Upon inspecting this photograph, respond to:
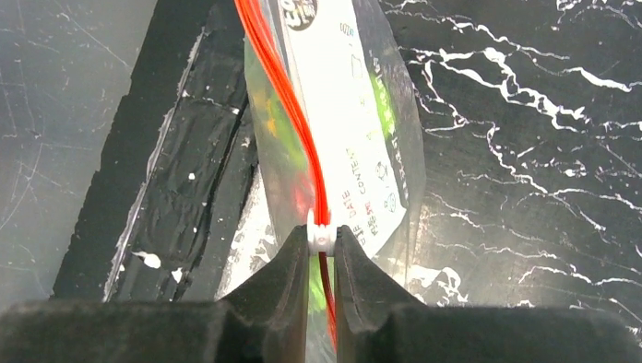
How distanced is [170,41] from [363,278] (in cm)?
38.8

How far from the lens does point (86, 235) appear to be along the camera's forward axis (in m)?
0.397

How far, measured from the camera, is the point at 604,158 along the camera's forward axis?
1.200 feet

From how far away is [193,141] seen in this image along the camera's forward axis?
39.8 cm

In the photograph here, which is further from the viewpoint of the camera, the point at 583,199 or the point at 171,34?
the point at 171,34

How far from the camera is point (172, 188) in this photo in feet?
1.300

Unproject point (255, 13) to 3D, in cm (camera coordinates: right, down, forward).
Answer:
(-2.0, -5.0, 11.9)

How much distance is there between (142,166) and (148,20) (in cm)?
15.0

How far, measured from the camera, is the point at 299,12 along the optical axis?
0.148 metres

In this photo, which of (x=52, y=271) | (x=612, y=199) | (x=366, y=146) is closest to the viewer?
(x=366, y=146)

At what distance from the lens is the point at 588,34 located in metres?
0.374

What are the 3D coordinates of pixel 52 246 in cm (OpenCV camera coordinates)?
(-26.8, 6.5, 39.9)

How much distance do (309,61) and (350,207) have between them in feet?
0.210

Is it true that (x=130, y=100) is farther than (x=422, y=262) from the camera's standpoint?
Yes

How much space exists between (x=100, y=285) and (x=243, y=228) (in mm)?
152

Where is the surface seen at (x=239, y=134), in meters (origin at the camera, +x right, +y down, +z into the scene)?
(-0.081, -0.046, 0.399)

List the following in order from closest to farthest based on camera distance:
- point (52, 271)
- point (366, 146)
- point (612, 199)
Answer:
point (366, 146)
point (612, 199)
point (52, 271)

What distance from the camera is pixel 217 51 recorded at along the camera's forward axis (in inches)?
15.84

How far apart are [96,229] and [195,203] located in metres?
0.102

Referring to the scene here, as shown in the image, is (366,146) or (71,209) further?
(71,209)

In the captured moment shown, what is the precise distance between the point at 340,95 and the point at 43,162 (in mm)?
375

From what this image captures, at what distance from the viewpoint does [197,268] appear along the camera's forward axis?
0.392 m

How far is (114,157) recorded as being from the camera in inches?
15.76
